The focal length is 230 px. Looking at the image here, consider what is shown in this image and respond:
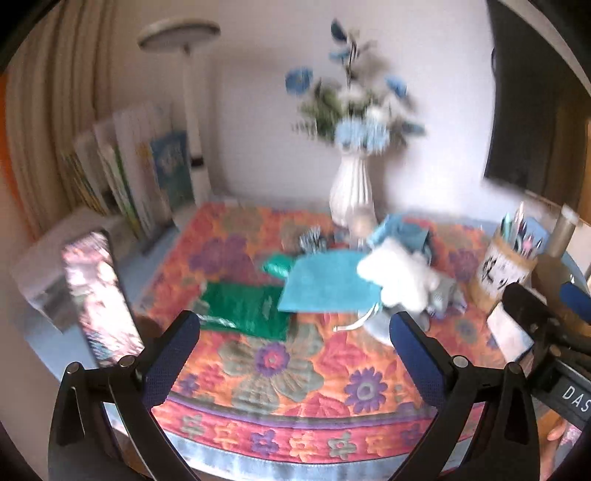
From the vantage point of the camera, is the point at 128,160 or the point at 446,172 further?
the point at 446,172

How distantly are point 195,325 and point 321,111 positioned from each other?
0.455 metres

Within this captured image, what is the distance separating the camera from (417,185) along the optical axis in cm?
52.0

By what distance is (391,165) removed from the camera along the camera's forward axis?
50.2 centimetres

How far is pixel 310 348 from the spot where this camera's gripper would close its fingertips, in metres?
0.150

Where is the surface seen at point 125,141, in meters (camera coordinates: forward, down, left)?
(0.330, -0.213, 0.341)

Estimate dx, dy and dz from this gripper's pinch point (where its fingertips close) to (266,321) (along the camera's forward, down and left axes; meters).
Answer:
(0.139, 0.057, 0.032)

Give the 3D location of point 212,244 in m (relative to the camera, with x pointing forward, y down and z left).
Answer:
(0.418, -0.005, 0.155)

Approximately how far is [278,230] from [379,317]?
286mm

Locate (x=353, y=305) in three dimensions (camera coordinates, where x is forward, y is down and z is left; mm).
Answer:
(238, 64, -67)

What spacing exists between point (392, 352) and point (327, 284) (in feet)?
0.393

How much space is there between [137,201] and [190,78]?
0.304 m

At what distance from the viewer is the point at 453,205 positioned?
0.532 m

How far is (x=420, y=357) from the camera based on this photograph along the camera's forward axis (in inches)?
2.78

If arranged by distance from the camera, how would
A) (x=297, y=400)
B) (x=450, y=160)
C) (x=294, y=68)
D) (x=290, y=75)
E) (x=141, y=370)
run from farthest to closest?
(x=450, y=160) → (x=294, y=68) → (x=290, y=75) → (x=297, y=400) → (x=141, y=370)

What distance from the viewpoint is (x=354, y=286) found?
255 millimetres

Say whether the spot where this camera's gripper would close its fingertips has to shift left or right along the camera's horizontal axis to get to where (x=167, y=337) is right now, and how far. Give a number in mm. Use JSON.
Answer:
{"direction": "left", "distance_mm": 49}

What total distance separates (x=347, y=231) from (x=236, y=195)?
1.063 feet

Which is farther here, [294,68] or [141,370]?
[294,68]

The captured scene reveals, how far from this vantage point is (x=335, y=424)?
17.3 centimetres

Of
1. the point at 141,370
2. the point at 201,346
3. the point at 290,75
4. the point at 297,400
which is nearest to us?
the point at 141,370

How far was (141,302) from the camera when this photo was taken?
0.292 m

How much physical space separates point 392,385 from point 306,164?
0.492 meters

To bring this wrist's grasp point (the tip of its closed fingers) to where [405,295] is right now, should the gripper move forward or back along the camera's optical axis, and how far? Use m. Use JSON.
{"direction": "forward", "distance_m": 0.083}

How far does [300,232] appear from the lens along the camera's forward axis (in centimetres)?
45.4

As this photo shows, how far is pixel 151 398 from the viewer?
2.05 inches

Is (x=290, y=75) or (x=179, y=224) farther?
(x=179, y=224)
